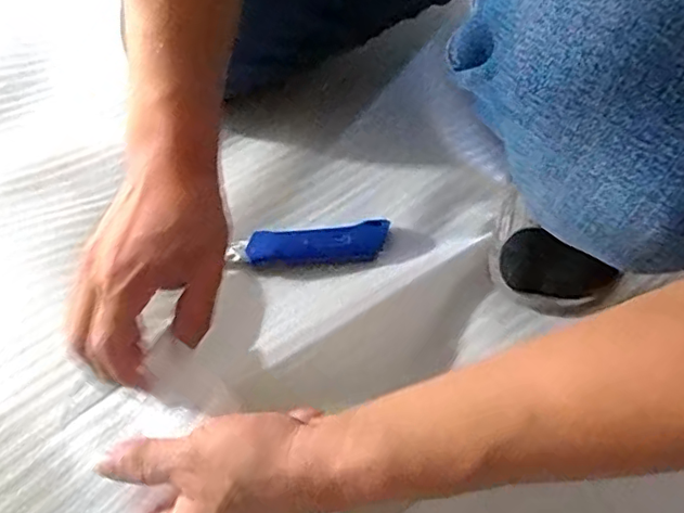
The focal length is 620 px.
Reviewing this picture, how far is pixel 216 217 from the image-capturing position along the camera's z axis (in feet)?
1.253

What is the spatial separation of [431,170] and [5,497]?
43.6 cm

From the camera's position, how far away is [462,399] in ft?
1.045

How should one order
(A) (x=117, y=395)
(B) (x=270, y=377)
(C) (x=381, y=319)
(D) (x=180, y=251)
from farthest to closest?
(C) (x=381, y=319)
(B) (x=270, y=377)
(A) (x=117, y=395)
(D) (x=180, y=251)

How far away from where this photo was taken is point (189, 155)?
364 millimetres

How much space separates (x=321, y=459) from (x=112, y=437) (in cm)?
15.6

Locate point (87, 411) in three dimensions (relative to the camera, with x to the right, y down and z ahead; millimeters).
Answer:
(-165, 100, 394)

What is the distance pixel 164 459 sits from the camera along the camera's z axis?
0.323 metres

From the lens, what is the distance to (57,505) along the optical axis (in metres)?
0.375

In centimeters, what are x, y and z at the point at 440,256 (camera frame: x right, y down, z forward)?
(8.6, 0.0, 54.6)

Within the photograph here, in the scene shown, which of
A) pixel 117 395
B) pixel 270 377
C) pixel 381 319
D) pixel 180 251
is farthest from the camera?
pixel 381 319

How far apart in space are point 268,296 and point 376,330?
9.6 cm

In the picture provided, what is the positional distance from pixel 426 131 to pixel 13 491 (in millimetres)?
468

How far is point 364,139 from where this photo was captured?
2.021 ft

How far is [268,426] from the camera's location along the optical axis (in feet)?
1.039

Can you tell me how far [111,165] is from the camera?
55.7 centimetres

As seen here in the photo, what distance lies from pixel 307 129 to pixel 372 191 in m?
0.093

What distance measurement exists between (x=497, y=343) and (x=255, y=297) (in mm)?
200

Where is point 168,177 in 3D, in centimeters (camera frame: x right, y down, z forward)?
(-10.1, -4.6, 35.6)

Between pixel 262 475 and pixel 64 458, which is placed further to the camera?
pixel 64 458

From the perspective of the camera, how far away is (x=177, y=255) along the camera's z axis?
35.4 cm

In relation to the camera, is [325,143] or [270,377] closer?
[270,377]

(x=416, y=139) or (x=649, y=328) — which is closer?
(x=649, y=328)
